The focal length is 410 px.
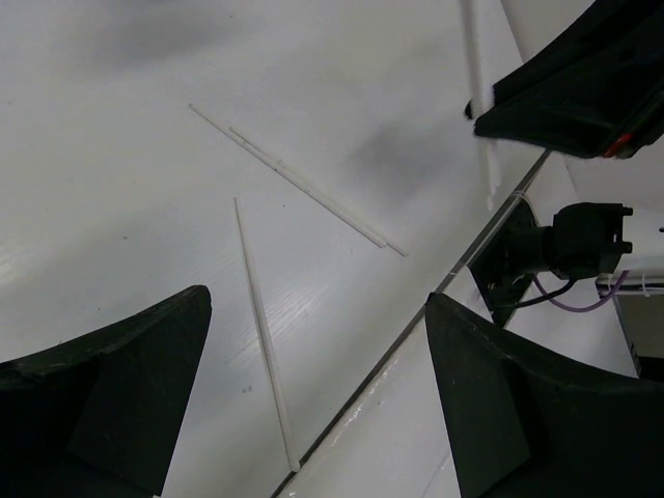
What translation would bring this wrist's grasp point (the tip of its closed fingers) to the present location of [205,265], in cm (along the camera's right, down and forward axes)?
(-9.2, -0.7, 16.6)

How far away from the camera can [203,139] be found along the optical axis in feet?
1.065

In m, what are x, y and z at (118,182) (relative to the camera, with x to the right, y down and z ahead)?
(-0.149, -0.049, 0.282)

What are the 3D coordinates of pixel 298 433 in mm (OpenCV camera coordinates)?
(-29, 156, 351)

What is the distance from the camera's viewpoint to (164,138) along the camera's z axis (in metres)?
0.305

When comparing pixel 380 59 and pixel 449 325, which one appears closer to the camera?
pixel 449 325

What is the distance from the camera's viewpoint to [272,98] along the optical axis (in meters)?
0.370

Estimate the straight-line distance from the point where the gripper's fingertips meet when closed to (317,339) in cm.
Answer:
23.4

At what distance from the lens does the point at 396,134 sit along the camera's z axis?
18.69 inches

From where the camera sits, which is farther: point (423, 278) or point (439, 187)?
point (439, 187)

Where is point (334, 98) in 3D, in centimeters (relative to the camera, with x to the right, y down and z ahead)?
(0.3, -15.9, 41.9)

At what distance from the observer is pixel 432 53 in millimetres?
537

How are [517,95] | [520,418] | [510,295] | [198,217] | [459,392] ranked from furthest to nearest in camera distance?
[510,295], [198,217], [517,95], [459,392], [520,418]

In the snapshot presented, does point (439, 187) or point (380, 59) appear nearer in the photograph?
point (380, 59)

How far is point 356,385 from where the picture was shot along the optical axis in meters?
0.398

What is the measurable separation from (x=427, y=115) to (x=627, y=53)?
1.050ft

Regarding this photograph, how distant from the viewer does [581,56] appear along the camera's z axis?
0.223 metres

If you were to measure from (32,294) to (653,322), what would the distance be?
1.162m

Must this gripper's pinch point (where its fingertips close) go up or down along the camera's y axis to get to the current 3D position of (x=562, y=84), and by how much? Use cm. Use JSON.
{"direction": "up", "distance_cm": 11.0}

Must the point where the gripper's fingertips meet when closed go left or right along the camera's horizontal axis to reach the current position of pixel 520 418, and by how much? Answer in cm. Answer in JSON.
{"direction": "right", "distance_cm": 4.1}

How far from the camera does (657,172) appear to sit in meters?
0.680

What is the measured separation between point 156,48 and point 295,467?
0.355 m

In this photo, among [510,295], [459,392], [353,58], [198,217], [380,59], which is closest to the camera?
[459,392]

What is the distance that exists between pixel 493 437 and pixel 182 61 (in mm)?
338

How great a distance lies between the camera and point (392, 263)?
44.7 centimetres

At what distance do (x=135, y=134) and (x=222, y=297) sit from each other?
0.136 m

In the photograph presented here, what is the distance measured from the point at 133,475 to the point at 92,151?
0.800 ft
